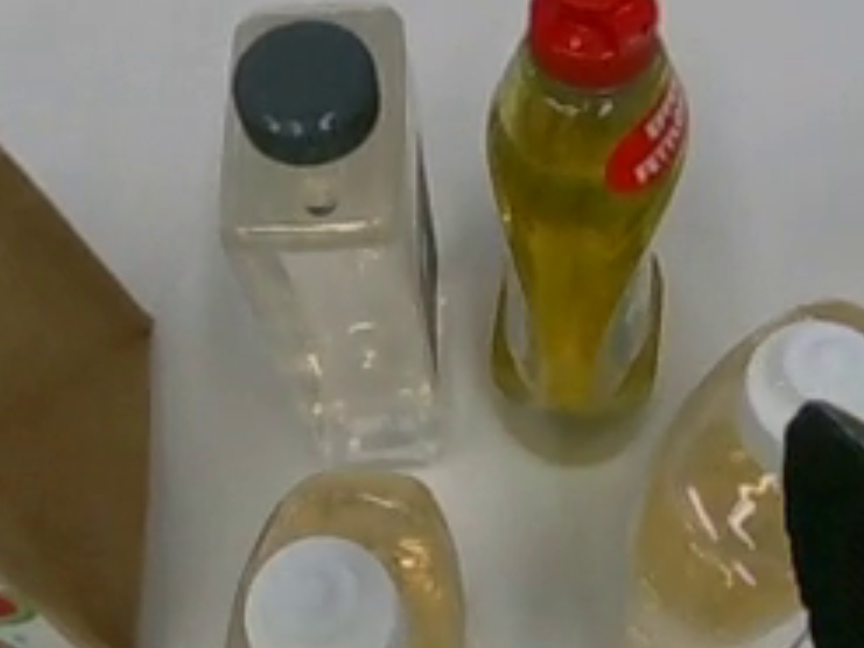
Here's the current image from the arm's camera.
Prompt: Depth reading at the yellow bottle at pixel (589,106)?
1: 13 inches
2: 25 inches
Response: 1

Prompt: Estimate the distance from the camera to the dark grey cap.
1: 13 inches
2: 7 inches
Response: 1

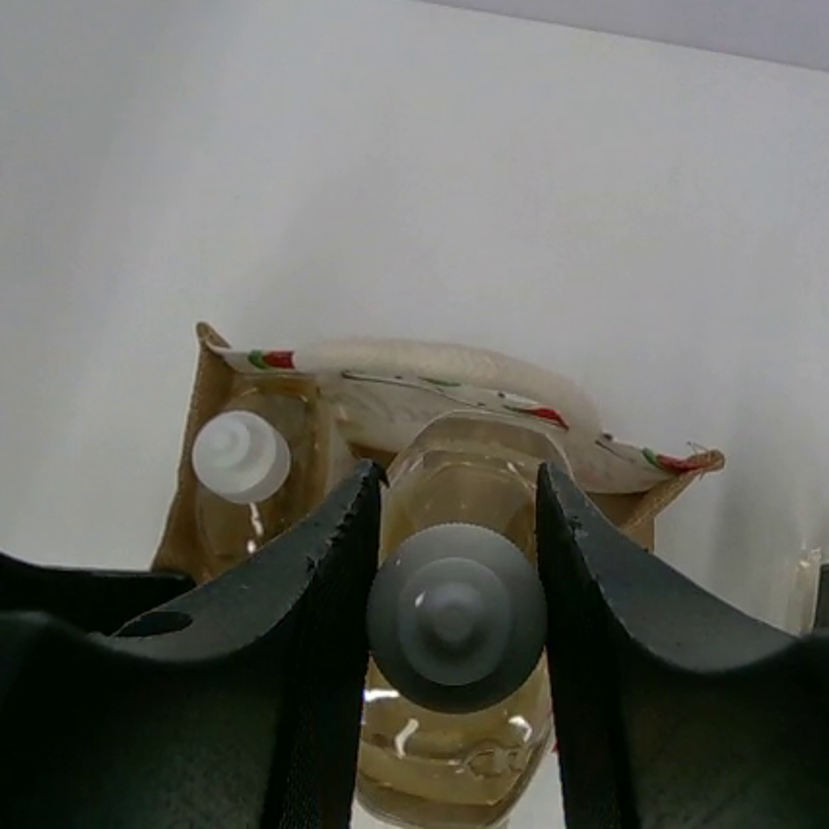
Prompt: Depth reading at the dark grey cap at pixel (459,604)?
1: 4 inches
2: 13 inches
3: 8 inches
Response: 1

